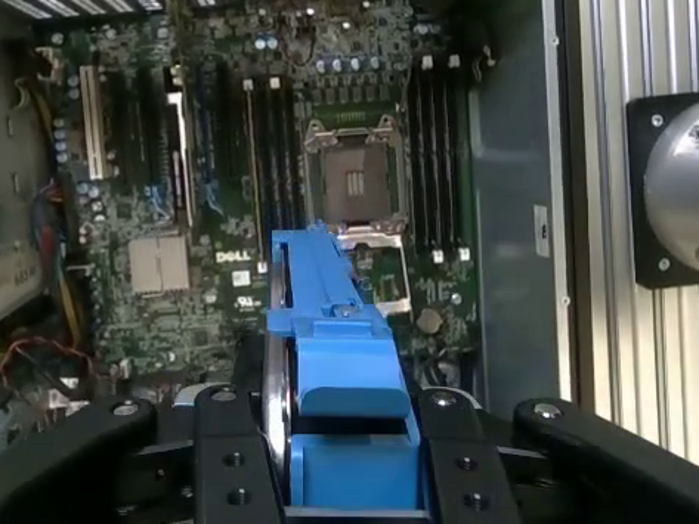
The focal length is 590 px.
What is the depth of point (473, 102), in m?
0.45
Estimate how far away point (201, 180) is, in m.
0.45
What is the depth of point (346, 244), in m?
0.45
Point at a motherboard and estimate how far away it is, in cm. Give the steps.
Pixel: (212, 130)
Edges: (62, 181), (469, 174)
Size in the image = √((469 - 62)² + (181 - 174)²) = 407 px
Physical size ≈ 31.8 cm
Distance from the camera = focal length · physical size / size in the image = 590 · 31.8 / 407 = 46.1 cm
